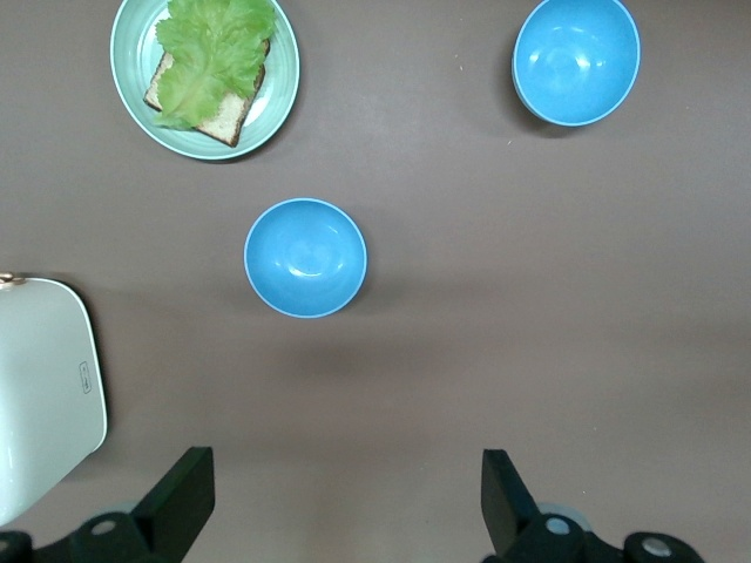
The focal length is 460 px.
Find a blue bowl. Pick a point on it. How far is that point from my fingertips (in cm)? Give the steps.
Where the fingertips would meet: pixel (350, 458), depth: about 16.4 cm
Blue bowl: pixel (577, 52), depth: about 50.7 cm
Forward = object depth - fingertip depth = 50.7 - 16.4 = 34.3 cm
Right of the fingertips: about 23.4 cm
Down from the fingertips: about -32.6 cm
Distance = sqrt(forward^2 + right^2 + down^2) = sqrt(34.3^2 + 23.4^2 + (-32.6)^2) = 52.8 cm
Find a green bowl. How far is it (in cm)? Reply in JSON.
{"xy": [136, 52], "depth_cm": 48.9}
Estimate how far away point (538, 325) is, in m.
0.58
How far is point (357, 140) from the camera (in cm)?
52.8
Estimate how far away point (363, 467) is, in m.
0.62
